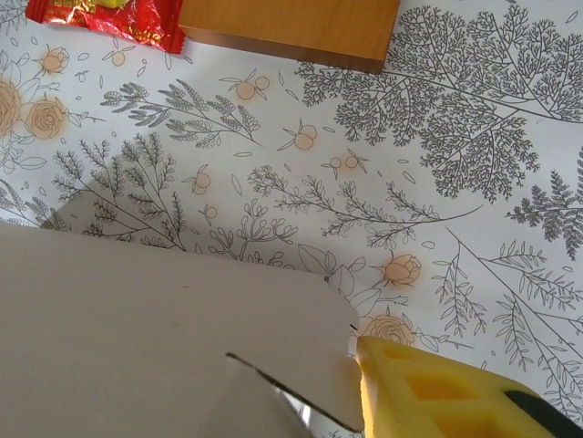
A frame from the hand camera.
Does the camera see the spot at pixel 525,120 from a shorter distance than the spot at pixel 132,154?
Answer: Yep
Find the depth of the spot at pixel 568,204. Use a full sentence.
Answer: The estimated depth of the spot at pixel 568,204 from the camera is 0.187 m.
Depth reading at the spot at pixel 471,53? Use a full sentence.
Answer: From the look of it, the spot at pixel 471,53 is 0.195 m from the camera.
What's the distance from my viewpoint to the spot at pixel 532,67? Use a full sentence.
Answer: The camera sees the spot at pixel 532,67 at a depth of 0.190 m.
